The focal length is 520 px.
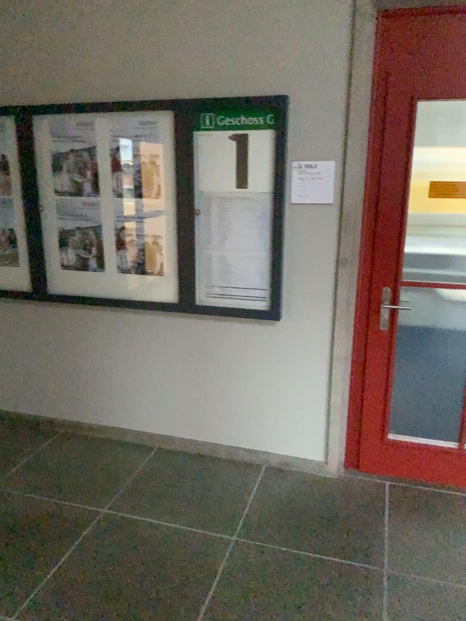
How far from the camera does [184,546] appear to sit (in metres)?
2.33

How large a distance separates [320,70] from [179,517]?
226cm

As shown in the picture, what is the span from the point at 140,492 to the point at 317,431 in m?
1.02

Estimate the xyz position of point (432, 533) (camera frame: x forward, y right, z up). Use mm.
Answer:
(2422, 937, -1078)

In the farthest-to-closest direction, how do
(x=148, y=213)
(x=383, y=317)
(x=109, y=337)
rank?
1. (x=109, y=337)
2. (x=148, y=213)
3. (x=383, y=317)

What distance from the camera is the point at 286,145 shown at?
259cm

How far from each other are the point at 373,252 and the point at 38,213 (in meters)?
1.95

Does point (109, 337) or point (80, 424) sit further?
point (80, 424)

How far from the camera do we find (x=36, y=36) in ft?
9.28

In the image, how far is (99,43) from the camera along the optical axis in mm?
2734

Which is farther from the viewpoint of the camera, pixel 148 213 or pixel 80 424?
pixel 80 424

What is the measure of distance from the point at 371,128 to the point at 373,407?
1450 millimetres

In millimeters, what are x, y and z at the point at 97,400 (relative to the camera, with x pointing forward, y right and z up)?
(3293, -860, -616)

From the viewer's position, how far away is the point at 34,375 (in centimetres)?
340

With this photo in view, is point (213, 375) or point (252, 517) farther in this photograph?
point (213, 375)

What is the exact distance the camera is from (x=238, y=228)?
276 cm

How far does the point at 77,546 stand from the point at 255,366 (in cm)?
126

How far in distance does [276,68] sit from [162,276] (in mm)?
1246

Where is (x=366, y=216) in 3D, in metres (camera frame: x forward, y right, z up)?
(2.59, 0.67, 0.44)

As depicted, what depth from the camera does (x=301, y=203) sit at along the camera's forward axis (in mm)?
2635

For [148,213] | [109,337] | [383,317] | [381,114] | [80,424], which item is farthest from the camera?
[80,424]

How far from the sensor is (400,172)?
254 cm

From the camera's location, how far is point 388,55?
2.43 m
